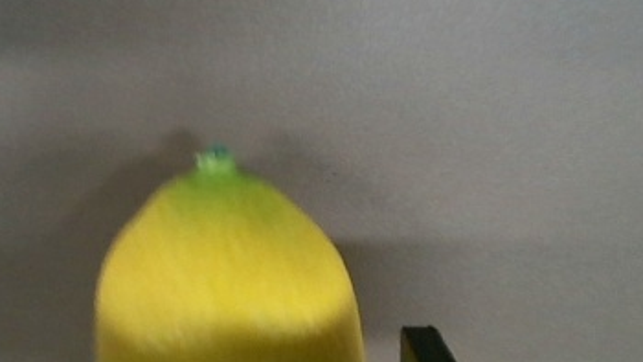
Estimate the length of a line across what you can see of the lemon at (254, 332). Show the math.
Real span ≈ 5.5 cm
Edges: (96, 332), (360, 332)
Apparent span = 360 − 96 = 264 px
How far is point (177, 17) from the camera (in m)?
0.175
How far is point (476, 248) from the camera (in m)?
0.188
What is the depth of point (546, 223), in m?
0.186
